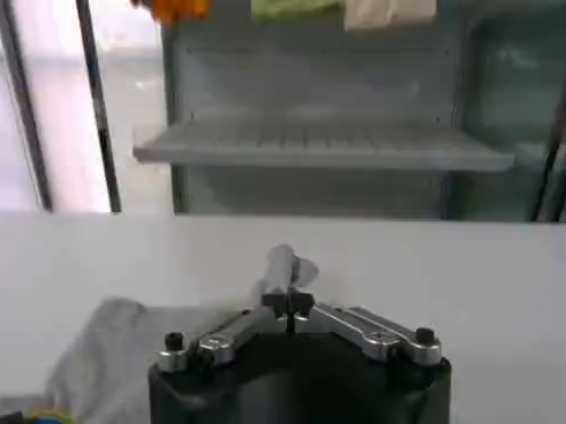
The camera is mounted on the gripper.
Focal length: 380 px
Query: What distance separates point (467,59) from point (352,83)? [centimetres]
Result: 34.6 centimetres
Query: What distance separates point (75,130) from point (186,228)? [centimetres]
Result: 143.1 centimetres
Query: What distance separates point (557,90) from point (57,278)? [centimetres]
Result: 92.7 centimetres
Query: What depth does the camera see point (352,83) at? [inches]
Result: 46.7 inches
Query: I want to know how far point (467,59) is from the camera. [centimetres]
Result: 113.8 centimetres
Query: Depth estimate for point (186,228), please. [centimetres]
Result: 35.0 centimetres
